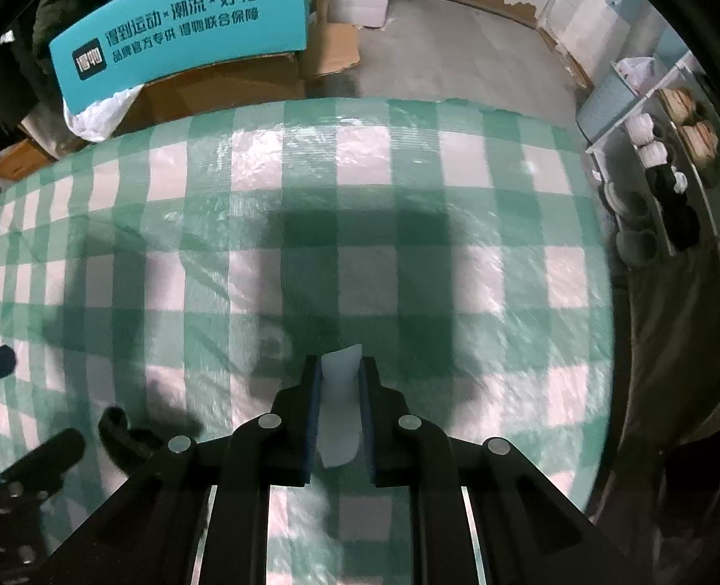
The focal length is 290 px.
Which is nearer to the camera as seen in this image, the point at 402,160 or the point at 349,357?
the point at 349,357

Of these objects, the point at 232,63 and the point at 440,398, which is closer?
the point at 440,398

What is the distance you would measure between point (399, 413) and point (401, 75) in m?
0.811

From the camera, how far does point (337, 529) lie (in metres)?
0.128

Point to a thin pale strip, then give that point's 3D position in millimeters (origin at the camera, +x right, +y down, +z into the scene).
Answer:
[338,404], at (-9, 47, 117)

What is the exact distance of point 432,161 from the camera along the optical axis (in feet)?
0.487

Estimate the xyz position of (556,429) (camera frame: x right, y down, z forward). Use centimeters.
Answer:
(11.8, 8.0, 13.1)

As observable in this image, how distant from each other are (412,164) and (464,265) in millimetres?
61

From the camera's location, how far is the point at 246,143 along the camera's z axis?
140 millimetres

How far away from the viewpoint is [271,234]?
0.481 feet

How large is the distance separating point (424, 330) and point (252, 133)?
143mm

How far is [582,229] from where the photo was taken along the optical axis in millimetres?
141

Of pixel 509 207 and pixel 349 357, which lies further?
pixel 509 207

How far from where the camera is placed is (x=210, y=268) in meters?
0.144

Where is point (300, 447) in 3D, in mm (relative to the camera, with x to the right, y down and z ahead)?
(-15, 40, 68)

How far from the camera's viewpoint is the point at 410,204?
0.490 feet

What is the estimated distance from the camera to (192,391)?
138mm

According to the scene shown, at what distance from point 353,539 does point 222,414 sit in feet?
0.353
